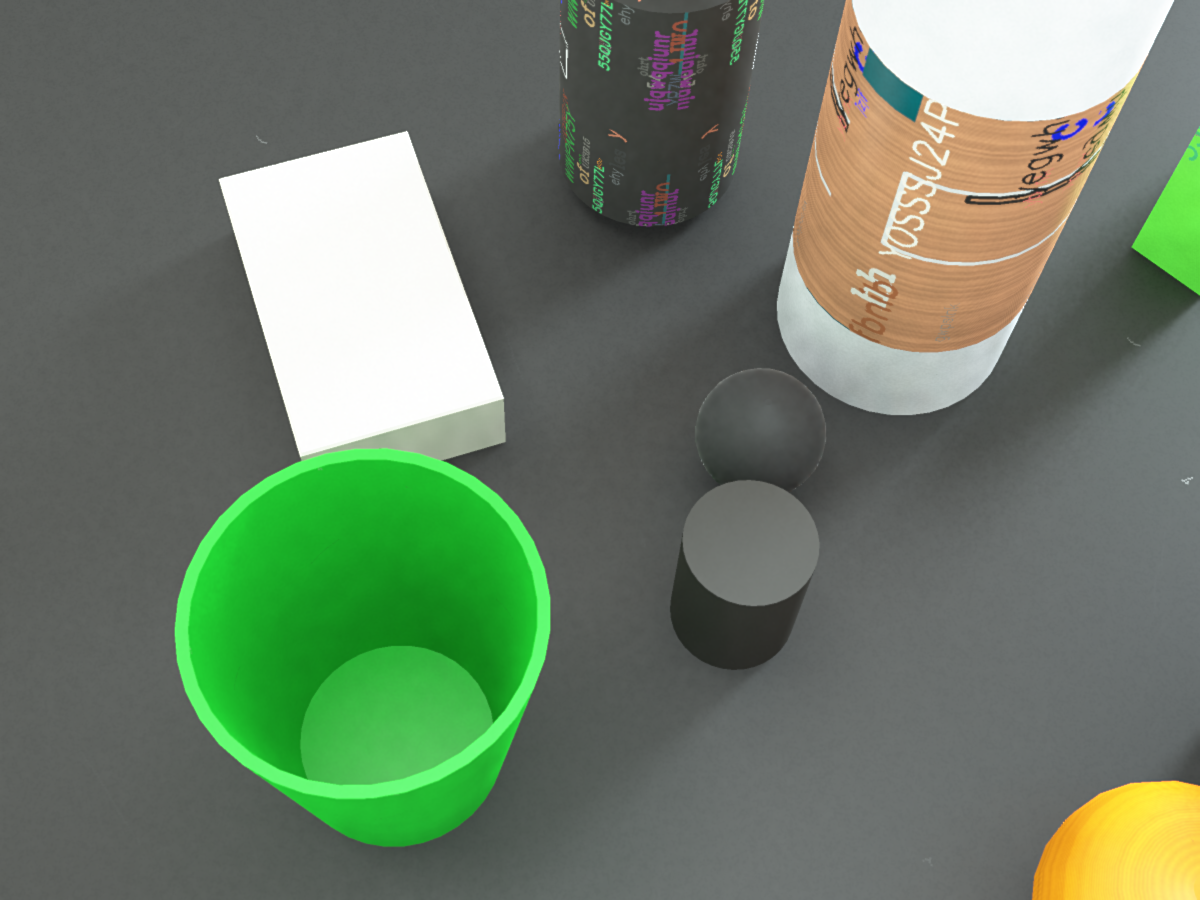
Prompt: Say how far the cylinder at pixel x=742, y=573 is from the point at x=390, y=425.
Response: 4.6 inches

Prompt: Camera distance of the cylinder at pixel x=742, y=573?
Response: 17.5 inches

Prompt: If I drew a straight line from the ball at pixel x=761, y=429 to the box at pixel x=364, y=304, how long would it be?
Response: 5.1 inches

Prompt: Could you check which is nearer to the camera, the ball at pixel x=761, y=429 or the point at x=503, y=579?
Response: the point at x=503, y=579

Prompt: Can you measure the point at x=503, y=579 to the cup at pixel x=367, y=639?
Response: 3.0 inches

